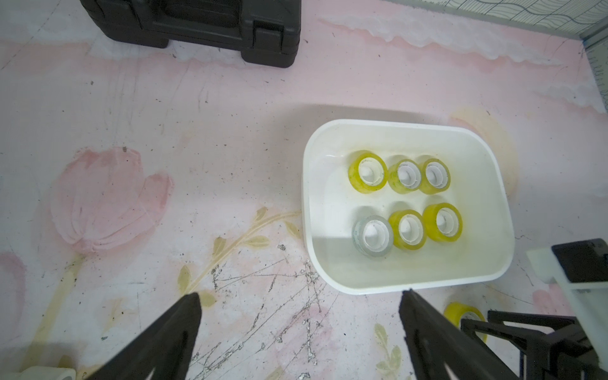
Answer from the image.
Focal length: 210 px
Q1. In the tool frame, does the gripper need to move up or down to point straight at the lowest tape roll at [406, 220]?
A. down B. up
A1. A

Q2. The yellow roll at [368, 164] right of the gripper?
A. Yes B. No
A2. A

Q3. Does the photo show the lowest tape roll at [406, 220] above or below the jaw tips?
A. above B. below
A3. A

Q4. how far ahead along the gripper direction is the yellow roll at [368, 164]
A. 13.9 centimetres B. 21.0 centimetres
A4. B

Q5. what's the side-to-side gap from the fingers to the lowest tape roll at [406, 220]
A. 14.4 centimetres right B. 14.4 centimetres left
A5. A

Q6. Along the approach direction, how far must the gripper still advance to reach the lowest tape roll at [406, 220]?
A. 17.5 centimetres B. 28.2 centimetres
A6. A

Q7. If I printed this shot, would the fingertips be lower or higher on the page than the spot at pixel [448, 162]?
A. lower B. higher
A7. A

